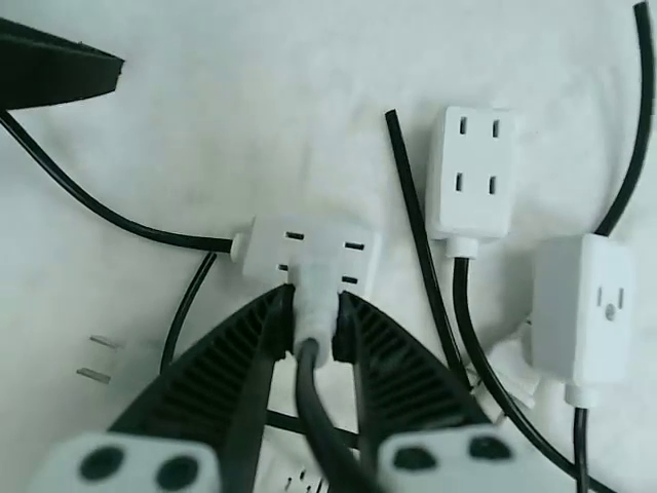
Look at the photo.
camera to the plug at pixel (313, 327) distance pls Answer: 11.9 cm
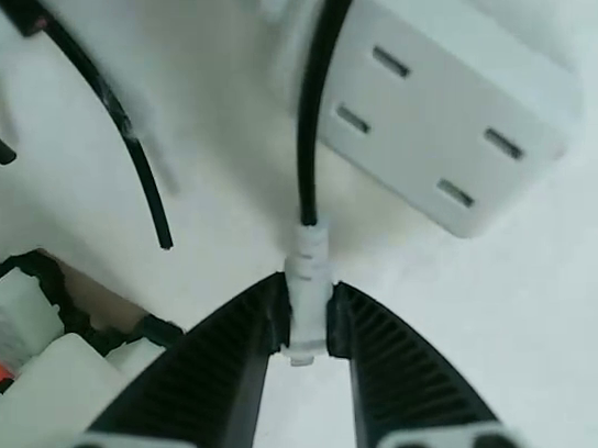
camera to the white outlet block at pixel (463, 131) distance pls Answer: 8.2 cm
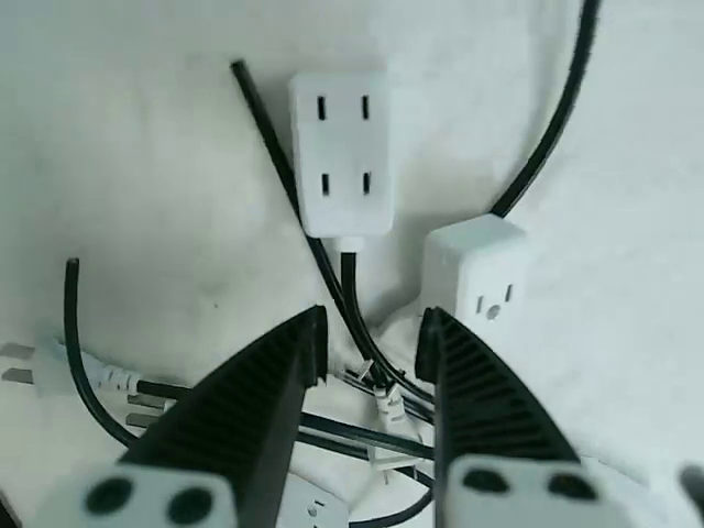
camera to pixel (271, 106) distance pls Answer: 16.2 cm
